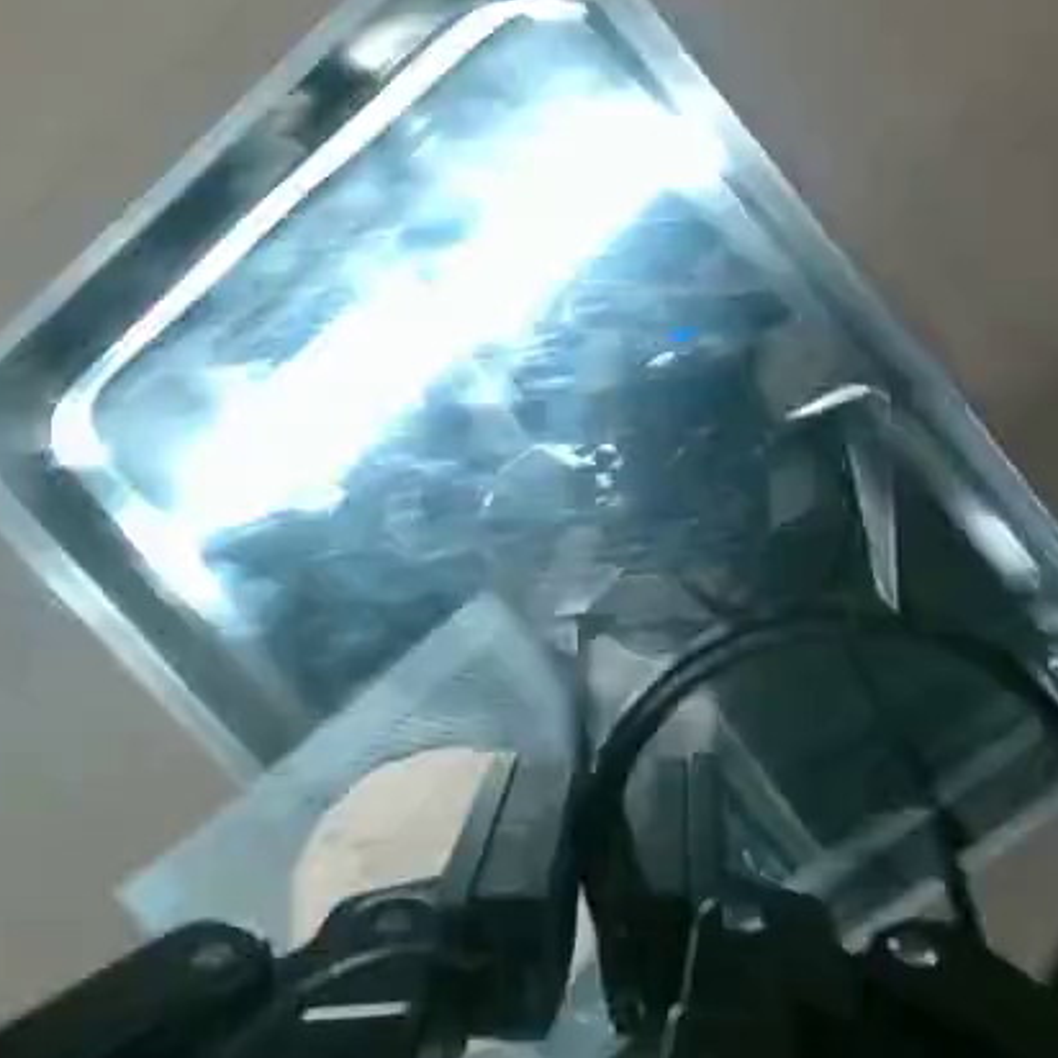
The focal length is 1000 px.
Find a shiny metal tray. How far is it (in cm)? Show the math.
Position in the image: (478, 319)
Opposite edges: (231, 769), (853, 273)
Span in the image = sqrt((853 - 231)^2 + (769 - 273)^2) = 796 px
True span: about 21.7 cm
Distance = focal length * true span / span in the image = 1000 * 21.7 / 796 = 27.3 cm
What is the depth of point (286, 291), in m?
0.262
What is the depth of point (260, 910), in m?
0.262
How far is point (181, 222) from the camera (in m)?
0.251
